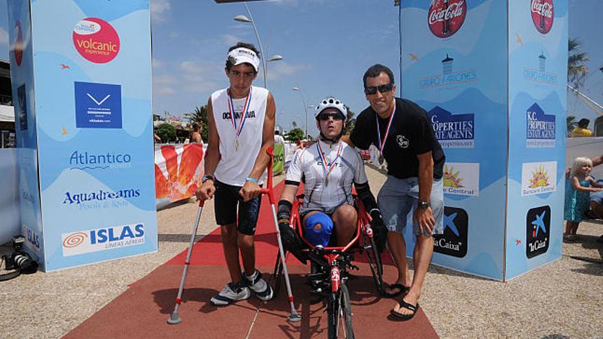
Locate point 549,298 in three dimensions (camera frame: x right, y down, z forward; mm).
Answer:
(2231, 1163, 3357)

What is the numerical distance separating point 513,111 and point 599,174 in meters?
4.86

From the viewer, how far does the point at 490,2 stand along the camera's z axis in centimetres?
360

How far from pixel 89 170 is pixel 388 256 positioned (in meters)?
3.83

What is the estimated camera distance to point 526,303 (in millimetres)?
3252

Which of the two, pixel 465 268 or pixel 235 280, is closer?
pixel 235 280

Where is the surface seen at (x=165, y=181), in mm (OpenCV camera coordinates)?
(-3067, 278, 8430)

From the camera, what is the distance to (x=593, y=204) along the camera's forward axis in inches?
207

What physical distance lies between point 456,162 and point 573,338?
1.88 metres

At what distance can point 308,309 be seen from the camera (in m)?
3.20

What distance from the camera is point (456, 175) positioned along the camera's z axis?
402cm

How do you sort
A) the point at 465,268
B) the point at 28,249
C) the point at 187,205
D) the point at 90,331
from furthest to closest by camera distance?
the point at 187,205 → the point at 28,249 → the point at 465,268 → the point at 90,331

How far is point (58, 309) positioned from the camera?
10.6 ft

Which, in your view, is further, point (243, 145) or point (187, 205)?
point (187, 205)

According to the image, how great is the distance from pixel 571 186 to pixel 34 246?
7284mm

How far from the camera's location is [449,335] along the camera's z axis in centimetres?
274

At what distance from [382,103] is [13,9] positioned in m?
4.65

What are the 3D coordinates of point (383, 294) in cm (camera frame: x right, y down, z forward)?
(75, 115, 343)

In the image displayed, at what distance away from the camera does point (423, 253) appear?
10.6 ft

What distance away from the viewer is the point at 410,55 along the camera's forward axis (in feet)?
14.2

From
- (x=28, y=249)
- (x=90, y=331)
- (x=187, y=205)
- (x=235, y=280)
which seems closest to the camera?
(x=90, y=331)

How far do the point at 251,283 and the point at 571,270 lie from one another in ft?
11.5

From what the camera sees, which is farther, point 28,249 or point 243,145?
point 28,249
